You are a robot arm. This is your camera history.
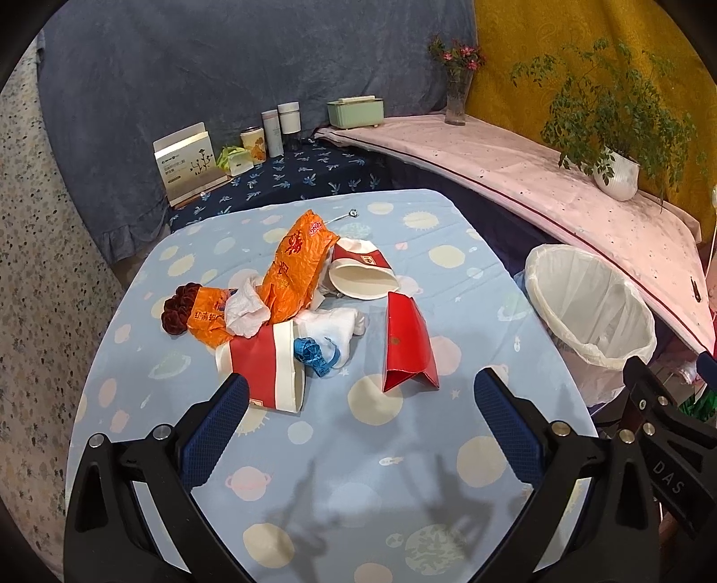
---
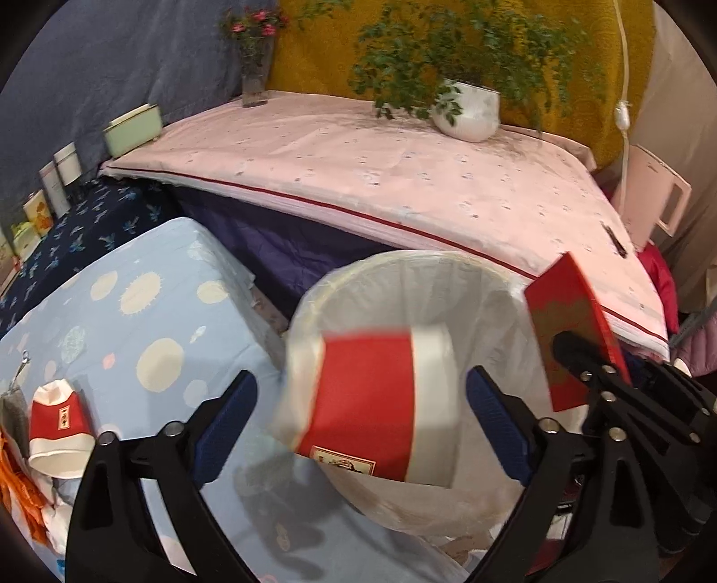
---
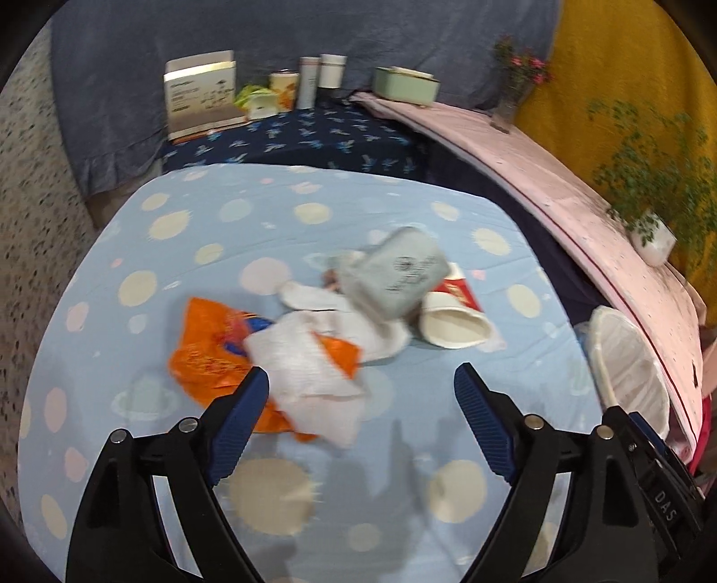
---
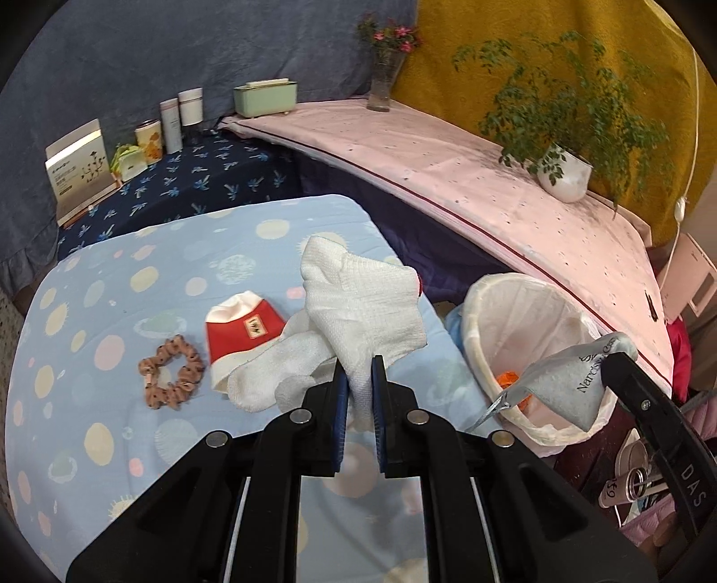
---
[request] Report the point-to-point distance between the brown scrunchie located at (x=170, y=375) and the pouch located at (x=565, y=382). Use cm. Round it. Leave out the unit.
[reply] 32
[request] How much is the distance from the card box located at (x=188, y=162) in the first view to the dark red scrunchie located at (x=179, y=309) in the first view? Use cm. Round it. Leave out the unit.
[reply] 73
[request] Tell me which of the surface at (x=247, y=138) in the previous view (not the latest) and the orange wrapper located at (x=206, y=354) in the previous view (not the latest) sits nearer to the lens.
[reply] orange wrapper located at (x=206, y=354) in the previous view (not the latest)
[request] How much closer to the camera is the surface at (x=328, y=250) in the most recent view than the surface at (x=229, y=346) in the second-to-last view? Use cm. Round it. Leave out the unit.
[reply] 6
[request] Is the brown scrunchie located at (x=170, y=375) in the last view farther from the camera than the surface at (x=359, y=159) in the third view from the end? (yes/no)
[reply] no
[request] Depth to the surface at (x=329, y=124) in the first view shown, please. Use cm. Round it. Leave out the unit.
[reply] 100
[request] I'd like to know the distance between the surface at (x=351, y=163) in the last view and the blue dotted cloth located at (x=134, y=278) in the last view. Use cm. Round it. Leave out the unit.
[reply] 44
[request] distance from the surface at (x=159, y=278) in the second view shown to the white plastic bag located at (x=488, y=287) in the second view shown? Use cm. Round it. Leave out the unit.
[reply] 36
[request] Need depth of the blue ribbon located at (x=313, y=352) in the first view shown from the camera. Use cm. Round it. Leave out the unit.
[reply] 25
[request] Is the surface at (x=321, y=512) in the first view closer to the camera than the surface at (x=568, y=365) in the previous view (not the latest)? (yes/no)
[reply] yes
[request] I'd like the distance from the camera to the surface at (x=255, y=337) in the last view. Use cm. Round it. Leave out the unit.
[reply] 23
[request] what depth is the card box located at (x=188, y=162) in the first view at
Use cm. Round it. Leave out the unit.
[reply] 75
